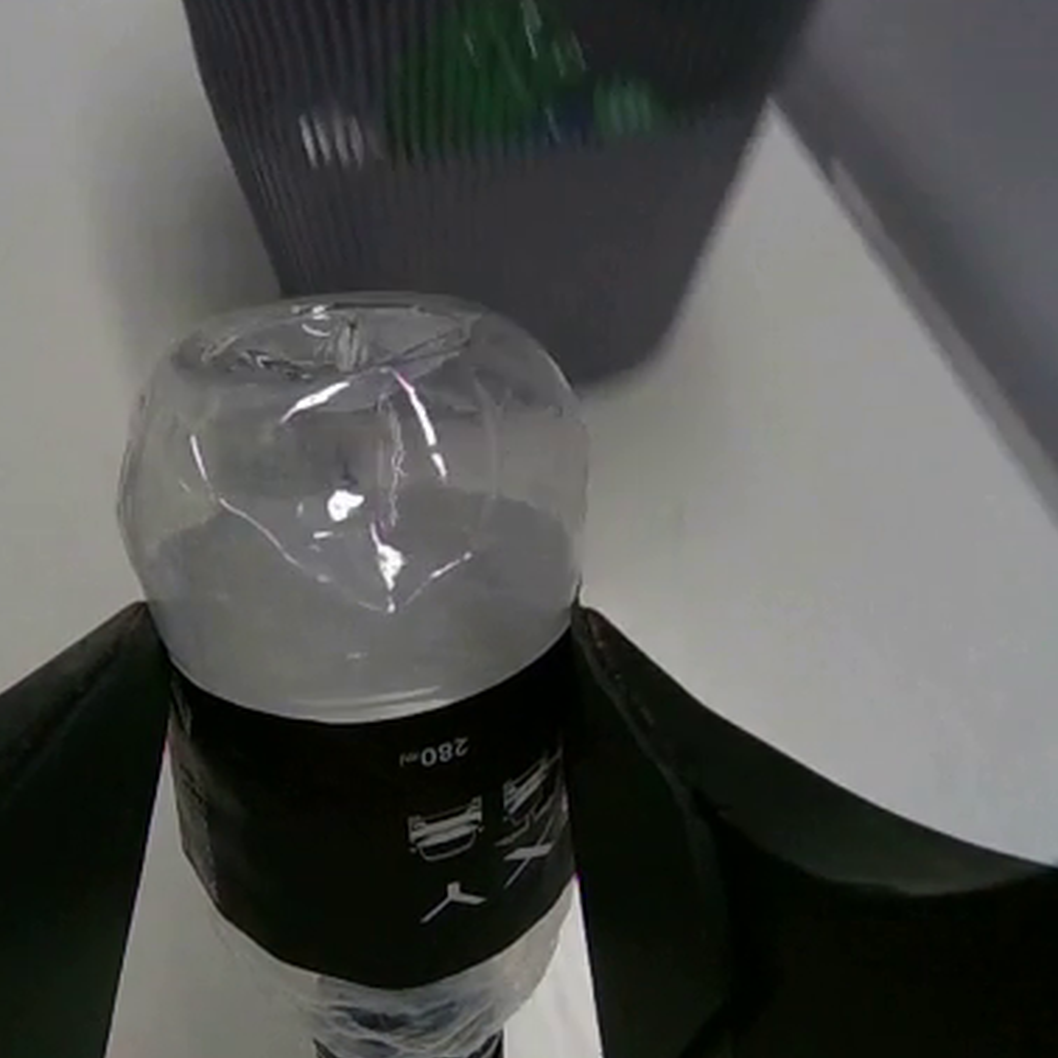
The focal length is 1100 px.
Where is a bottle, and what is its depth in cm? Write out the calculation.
Position in the image: (354, 474)
Endpoints: (177, 715), (558, 715)
Apparent size = 558 - 177 = 381 px
Physical size ≈ 4.6 cm
Distance = focal length × physical size / apparent size = 1100 × 4.6 / 381 = 13.3 cm
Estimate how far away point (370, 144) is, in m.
0.369
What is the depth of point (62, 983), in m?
0.101
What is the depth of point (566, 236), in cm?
43.0
